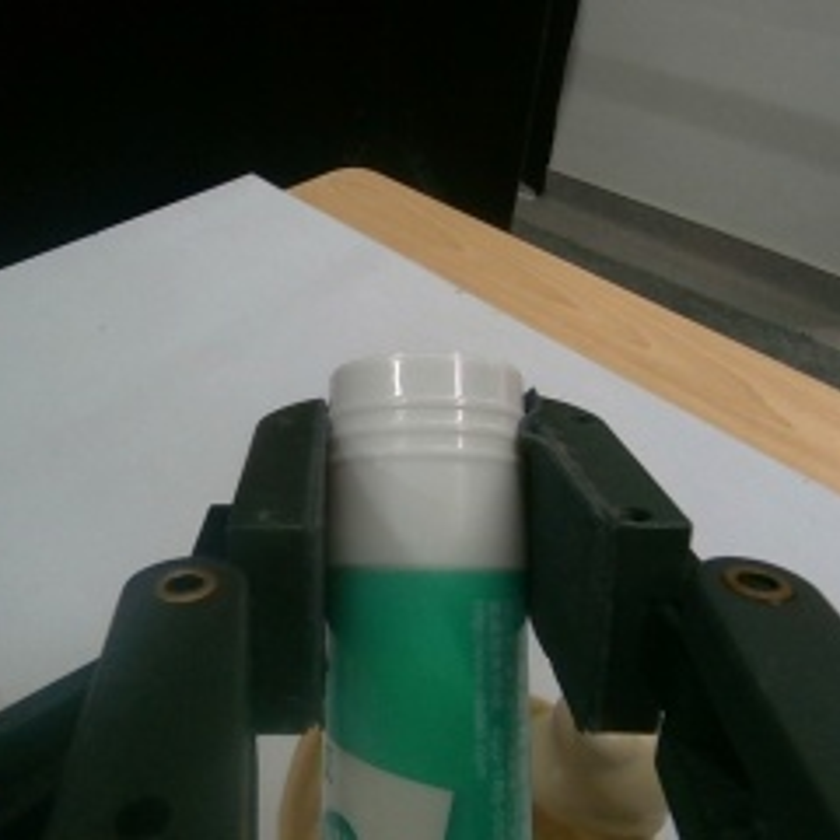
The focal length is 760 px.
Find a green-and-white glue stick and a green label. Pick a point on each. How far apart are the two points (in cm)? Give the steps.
Green-and-white glue stick: pixel (425, 607), depth ≈ 8.6 cm
Green label: pixel (425, 691), depth ≈ 8.4 cm
Offset in the image plane ≈ 0.9 cm
Depth offset = 8.6 - 8.4 = 0.2 cm
Straight-line distance = sqrt(offset in the image plane^2 + depth offset^2) = sqrt(0.9^2 + 0.2^2) = 0.9 cm
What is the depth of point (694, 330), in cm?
43.5
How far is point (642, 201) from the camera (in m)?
1.74
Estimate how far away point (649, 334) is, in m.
0.43
